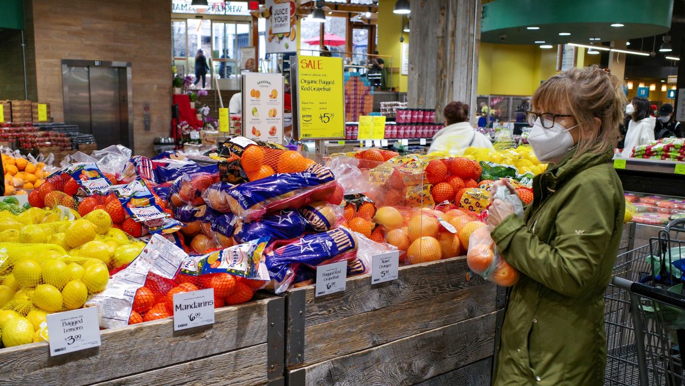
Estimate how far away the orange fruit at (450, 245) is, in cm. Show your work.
Opposite edges: (448, 232), (448, 258)
True size ≈ 10.7 cm
Size in the image = 258 − 232 = 26 px
Focal length ≈ 550 px
Distance from the camera = focal length × true size / size in the image = 550 × 10.7 / 26 = 226.3 cm
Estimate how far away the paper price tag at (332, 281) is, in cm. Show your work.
Opposite edges: (346, 260), (315, 296)
True size ≈ 15.8 cm
Size in the image = √((346 − 315)² + (296 − 260)²) = 48 px
Distance from the camera = focal length × true size / size in the image = 550 × 15.8 / 48 = 181.0 cm
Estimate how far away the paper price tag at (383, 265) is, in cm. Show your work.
Opposite edges: (398, 250), (371, 284)
True size ≈ 15.3 cm
Size in the image = √((398 − 371)² + (284 − 250)²) = 43 px
Distance from the camera = focal length × true size / size in the image = 550 × 15.3 / 43 = 195.7 cm
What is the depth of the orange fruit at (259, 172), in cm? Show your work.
Opposite edges: (247, 177), (272, 168)
True size ≈ 9.6 cm
Size in the image = √((272 − 247)² + (177 − 168)²) = 27 px
Distance from the camera = focal length × true size / size in the image = 550 × 9.6 / 27 = 195.6 cm
